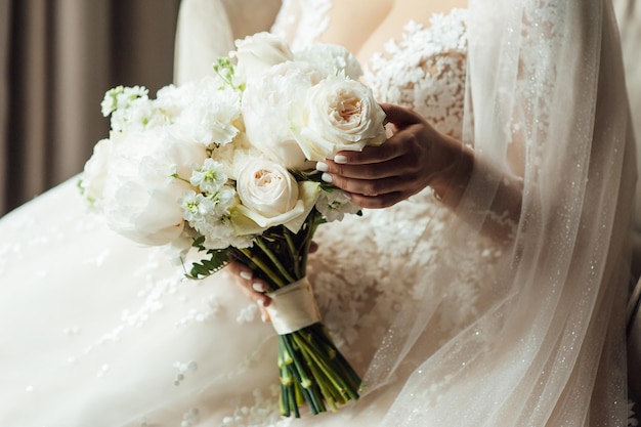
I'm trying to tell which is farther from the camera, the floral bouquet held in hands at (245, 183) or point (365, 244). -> point (365, 244)
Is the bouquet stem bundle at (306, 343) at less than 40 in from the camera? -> no
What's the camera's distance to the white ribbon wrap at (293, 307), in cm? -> about 125.7 cm
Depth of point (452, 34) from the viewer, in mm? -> about 1398 mm
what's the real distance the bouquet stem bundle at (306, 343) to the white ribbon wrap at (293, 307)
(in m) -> about 0.045 m
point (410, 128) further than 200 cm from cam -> no
